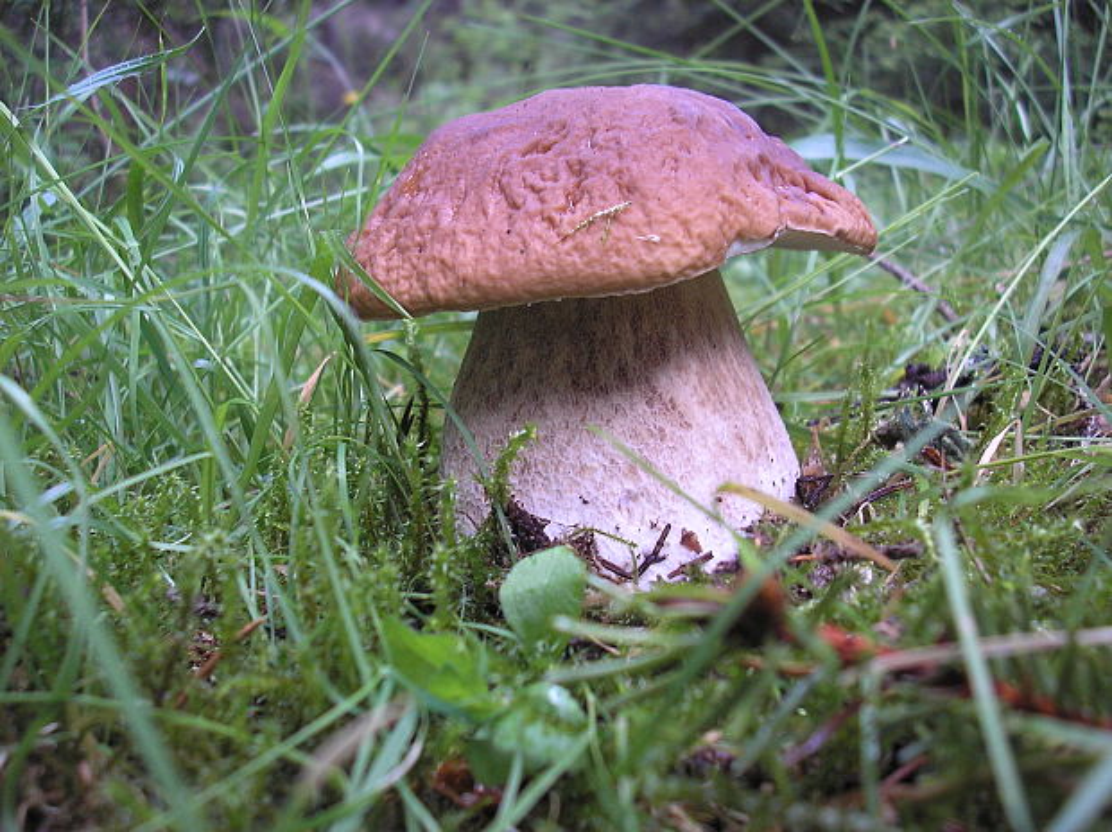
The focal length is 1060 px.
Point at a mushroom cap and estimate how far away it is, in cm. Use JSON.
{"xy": [592, 203], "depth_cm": 23.3}
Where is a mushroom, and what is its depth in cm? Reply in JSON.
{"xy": [607, 309], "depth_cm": 27.6}
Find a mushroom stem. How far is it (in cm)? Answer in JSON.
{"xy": [639, 404], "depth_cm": 27.3}
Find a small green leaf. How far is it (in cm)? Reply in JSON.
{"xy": [440, 669], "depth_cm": 18.3}
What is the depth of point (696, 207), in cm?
23.1
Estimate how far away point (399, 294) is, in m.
0.245
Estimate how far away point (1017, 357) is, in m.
0.324
